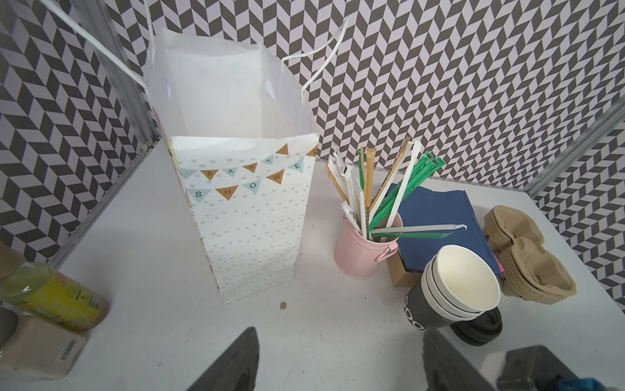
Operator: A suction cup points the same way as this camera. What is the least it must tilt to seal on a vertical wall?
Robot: 45 degrees
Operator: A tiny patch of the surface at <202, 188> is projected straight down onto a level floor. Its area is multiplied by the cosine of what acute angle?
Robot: 89 degrees
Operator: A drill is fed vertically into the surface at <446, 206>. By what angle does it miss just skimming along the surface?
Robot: 76 degrees
